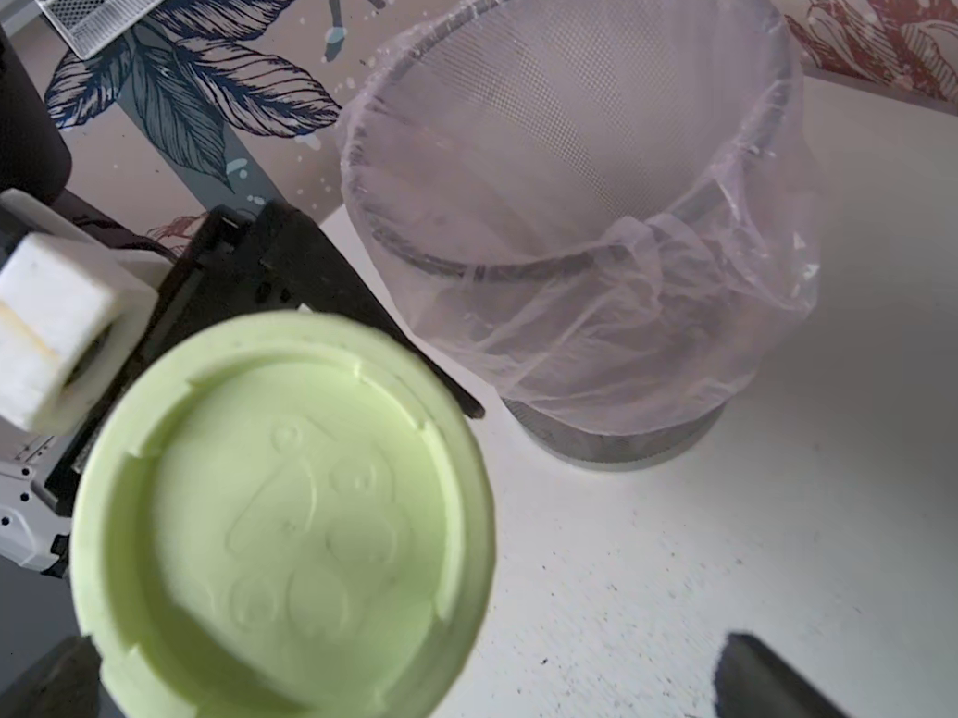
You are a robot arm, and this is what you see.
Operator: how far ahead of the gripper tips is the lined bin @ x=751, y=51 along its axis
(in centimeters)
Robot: 27.9 cm
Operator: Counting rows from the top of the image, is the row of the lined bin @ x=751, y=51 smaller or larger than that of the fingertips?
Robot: smaller
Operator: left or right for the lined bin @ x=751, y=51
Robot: right
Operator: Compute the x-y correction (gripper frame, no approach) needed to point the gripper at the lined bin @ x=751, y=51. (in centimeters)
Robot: right by 17.5 cm, up by 5.6 cm
